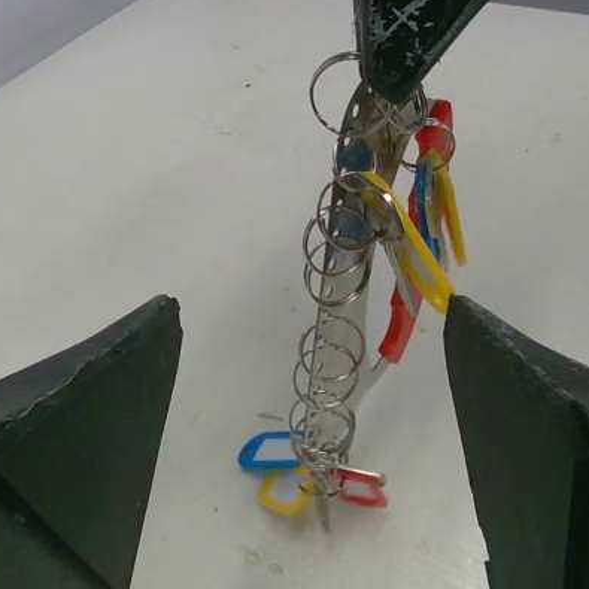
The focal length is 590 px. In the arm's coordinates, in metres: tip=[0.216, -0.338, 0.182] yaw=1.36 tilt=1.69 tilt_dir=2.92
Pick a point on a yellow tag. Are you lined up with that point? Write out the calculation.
Yellow tag: pixel (424, 272)
Going straight down, the gripper lands at: (358, 539)
Error right in the picture ≈ 0.030 m
Error up in the picture ≈ 0.022 m
Picture right, in the arm's axes = (cos(yaw), sin(yaw)) = (cos(1.36), sin(1.36)) = (0.209, 0.978)
Picture up, in the arm's axes = (-sin(yaw), cos(yaw)) = (-0.978, 0.209)
Move = error right × picture right + error up × picture up = 0.030 × (0.209, 0.978) + 0.022 × (-0.978, 0.209) = (-0.015, 0.034) m
Goal = tip + move = (0.216, -0.338) + (-0.015, 0.034) = (0.201, -0.304) m
Distance to move = √((-0.015)² + 0.034²) = 0.037 m
Lined up (within 0.02 m)? 0.037 ≥ 0.02, so no
